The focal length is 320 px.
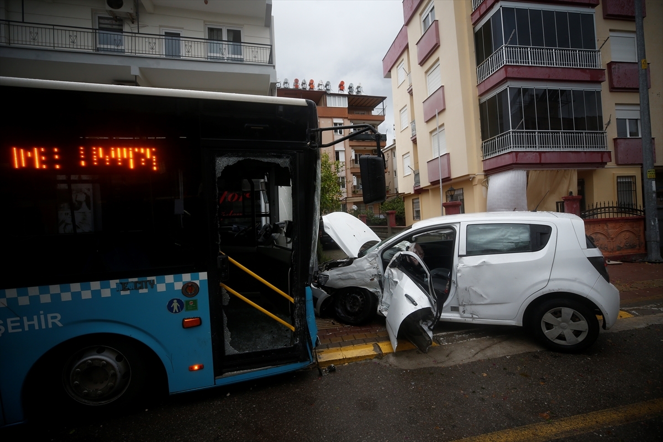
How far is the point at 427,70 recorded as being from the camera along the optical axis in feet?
58.4

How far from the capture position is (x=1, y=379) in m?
2.53

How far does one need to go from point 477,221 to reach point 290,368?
9.75 feet

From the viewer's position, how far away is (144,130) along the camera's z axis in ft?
9.14

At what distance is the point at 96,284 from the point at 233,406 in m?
1.64

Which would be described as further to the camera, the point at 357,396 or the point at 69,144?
the point at 357,396

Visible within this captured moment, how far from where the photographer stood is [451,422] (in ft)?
8.93

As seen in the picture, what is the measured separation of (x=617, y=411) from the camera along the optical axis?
2789 millimetres

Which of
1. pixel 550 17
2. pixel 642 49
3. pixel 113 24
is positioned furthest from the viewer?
pixel 550 17

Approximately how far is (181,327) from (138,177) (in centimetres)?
138

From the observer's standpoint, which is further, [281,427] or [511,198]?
[511,198]

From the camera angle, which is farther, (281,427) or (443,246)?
(443,246)

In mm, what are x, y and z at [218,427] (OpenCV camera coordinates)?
(-962, 1762, 2748)

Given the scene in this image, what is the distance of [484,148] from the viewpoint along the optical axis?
14.7m

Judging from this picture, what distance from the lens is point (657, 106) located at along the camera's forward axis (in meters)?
15.1

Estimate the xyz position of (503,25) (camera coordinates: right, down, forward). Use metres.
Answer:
(7.04, -8.04, 13.24)

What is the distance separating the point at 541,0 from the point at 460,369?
640 inches

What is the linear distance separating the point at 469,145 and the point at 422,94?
5.46 metres

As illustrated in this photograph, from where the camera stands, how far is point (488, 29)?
551 inches

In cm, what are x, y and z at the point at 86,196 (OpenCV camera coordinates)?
(-201, -20, 265)

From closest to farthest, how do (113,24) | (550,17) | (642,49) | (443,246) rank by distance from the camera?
(443,246), (642,49), (113,24), (550,17)

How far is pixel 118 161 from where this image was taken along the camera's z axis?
2.71 metres

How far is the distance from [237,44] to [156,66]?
289 centimetres
